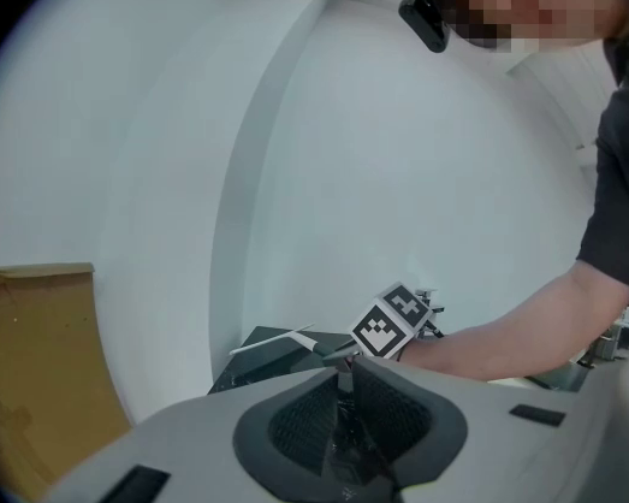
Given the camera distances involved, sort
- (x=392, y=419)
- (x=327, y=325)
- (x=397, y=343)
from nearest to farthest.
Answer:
(x=392, y=419) < (x=397, y=343) < (x=327, y=325)

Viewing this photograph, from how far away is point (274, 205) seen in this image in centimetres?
53.3

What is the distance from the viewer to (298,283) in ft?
1.730

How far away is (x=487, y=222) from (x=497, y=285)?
290 mm

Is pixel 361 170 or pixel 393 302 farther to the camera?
pixel 361 170

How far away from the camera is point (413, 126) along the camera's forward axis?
0.557 meters

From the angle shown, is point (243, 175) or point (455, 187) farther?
point (455, 187)

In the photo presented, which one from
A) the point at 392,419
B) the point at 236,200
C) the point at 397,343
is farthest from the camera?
the point at 236,200

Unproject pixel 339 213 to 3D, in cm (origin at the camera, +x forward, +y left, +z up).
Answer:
(53.8, -7.4, 11.4)

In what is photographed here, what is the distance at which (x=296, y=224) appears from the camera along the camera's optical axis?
53.3 cm

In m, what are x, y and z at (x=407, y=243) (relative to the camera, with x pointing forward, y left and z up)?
(0.541, -0.298, 0.030)

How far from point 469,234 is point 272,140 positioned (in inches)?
30.54

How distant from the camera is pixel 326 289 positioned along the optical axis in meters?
0.529

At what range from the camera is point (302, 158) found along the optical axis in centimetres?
54.0

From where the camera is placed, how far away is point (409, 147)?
55.3 centimetres

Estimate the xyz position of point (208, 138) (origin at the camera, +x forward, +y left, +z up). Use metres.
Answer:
(0.335, 0.224, 0.236)

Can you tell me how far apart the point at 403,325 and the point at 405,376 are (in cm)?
12.3

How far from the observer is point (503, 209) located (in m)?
0.562

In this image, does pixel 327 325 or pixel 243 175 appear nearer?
pixel 243 175

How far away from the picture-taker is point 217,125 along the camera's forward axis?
33.7 cm

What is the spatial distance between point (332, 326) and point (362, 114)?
723mm

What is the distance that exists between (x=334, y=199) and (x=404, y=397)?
1.748ft

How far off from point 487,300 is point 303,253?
2.575ft
